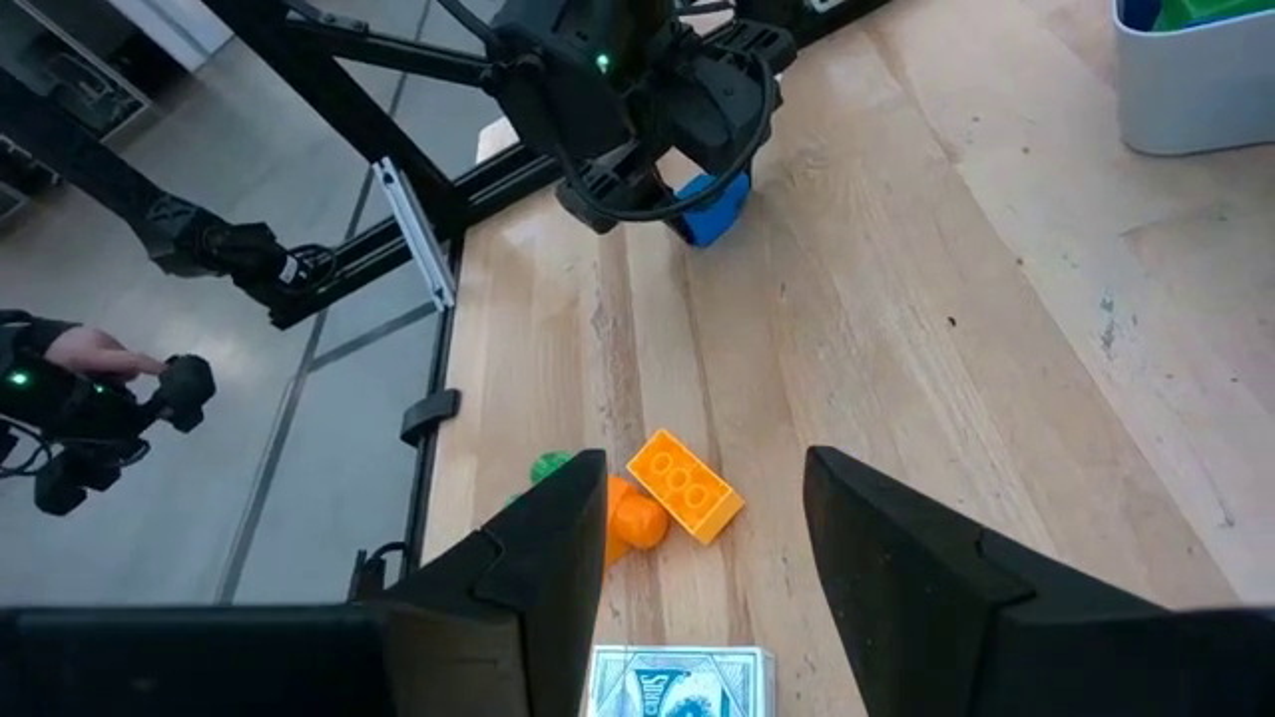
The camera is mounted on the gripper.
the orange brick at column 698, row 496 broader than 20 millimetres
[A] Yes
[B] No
[A] Yes
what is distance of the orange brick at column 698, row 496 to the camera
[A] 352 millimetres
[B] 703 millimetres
[A] 352 millimetres
